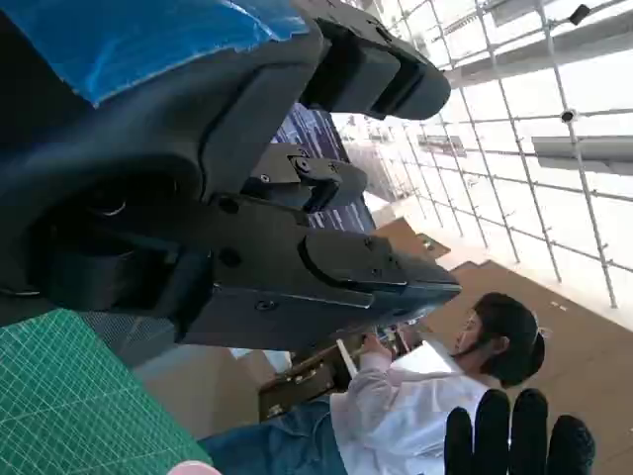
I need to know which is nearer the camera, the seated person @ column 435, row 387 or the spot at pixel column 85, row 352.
the spot at pixel column 85, row 352
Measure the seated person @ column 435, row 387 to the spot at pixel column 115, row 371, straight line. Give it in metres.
0.658 m
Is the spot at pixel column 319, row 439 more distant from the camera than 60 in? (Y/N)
N
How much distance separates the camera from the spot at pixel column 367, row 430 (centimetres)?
85.6 cm
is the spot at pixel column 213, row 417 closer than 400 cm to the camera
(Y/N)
Y
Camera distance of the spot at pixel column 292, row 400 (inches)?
105.0 in
